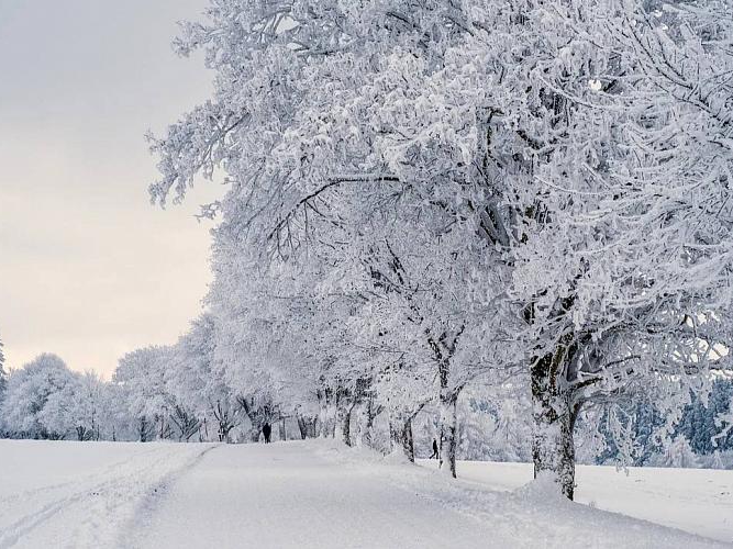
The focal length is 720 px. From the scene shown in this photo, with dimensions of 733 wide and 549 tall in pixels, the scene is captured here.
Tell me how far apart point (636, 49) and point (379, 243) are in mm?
11402

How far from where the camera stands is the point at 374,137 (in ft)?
30.8

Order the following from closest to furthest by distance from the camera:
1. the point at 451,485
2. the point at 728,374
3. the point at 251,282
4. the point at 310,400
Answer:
the point at 728,374 → the point at 451,485 → the point at 251,282 → the point at 310,400

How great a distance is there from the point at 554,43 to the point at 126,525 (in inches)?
301

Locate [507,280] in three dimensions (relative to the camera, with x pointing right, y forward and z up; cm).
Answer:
(240, 1226, -10)

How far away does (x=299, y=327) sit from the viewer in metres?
28.0

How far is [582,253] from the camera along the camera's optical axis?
597 centimetres

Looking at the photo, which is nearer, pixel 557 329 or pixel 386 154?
pixel 386 154

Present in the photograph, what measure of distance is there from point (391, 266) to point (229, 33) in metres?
7.93

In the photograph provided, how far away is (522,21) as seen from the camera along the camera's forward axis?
10029mm

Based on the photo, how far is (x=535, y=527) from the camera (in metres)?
8.40

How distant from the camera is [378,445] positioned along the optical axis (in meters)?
40.8

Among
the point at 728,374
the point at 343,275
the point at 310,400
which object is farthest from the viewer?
the point at 310,400

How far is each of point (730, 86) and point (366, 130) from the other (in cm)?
438

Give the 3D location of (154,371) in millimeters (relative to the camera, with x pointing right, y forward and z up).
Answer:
(-22903, 78962, -10514)

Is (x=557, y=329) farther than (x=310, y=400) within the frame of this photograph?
No

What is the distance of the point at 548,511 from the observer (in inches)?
368

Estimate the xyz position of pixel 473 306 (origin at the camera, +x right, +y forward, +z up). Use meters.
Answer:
(1.79, 12.10, -0.54)

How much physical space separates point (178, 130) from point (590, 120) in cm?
617

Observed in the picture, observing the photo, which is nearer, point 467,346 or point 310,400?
point 467,346

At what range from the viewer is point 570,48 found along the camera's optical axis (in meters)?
7.06

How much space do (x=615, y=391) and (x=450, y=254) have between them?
157 inches

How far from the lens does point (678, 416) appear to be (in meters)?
12.6
